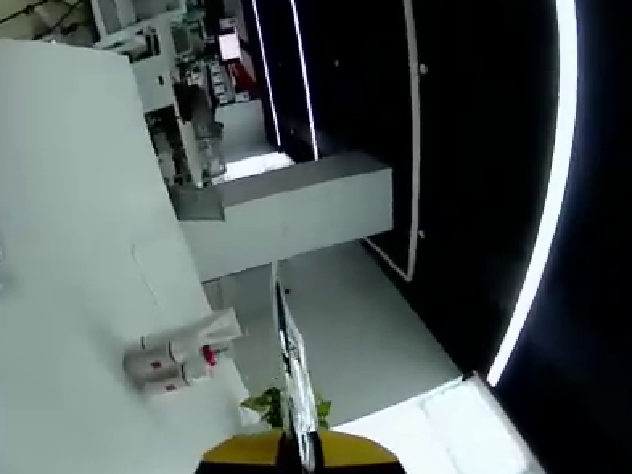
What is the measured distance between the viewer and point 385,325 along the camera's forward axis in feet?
11.372

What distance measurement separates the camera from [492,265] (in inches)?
102.58

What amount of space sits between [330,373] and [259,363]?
2.221 feet

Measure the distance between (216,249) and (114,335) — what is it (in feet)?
9.082

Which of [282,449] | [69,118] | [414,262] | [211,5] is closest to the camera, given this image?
[282,449]

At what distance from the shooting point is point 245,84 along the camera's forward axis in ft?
17.418

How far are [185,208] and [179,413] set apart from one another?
188.0cm

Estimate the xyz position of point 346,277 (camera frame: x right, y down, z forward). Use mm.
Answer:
(370, 482, 4083)

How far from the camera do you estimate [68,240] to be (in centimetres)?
36.4

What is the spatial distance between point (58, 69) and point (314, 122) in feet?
15.985

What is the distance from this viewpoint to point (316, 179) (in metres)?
3.287

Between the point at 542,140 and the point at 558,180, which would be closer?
the point at 558,180

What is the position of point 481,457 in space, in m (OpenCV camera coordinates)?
(1.411, 1.765, 2.126)

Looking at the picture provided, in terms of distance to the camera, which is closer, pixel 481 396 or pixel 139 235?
pixel 139 235

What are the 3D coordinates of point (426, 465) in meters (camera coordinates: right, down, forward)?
(0.918, 1.786, 2.157)

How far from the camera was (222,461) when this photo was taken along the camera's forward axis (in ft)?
0.242

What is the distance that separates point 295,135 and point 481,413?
4.953 metres

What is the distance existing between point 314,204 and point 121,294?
9.181ft

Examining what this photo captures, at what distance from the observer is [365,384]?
2881mm

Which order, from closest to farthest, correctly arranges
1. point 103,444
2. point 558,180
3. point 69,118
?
point 103,444 < point 69,118 < point 558,180

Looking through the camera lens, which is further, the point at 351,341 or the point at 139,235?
the point at 351,341

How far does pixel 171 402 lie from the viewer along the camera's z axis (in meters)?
0.557

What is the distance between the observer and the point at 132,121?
2.776 feet
